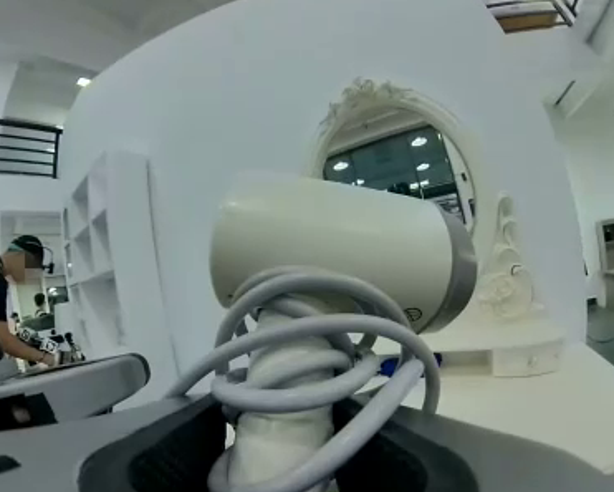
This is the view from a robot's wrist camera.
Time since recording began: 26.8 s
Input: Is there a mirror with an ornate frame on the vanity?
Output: Yes, there is a mirror with a decorative frame.
Input: How far is the spot at pixel 470,343 from where the picture was taken, in meters? A rough figure will do. Answer in a sentence.
Output: The spot at pixel 470,343 has a depth from the camera of 0.54m.
Input: How far off is the spot at pixel 211,338 from whoever took this picture, in meters? A rough figure will do. Answer in a sentence.
Output: The camera is separated from the spot at pixel 211,338 by 1.05m.
Input: Is the cream plastic hair dryer @ 325,249 further back in the scene than the spot at pixel 108,113?
Output: no
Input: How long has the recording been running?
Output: 26.8 s
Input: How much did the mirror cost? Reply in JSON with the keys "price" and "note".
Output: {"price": null, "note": "The photo doesn't show what the mirror cost."}
Input: Report the depth value at the spot at pixel 116,159. I need it in meters. A rough figure will do. Answer in a sentence.
Output: In camera coordinates, the spot at pixel 116,159 has a depth of 1.10m.
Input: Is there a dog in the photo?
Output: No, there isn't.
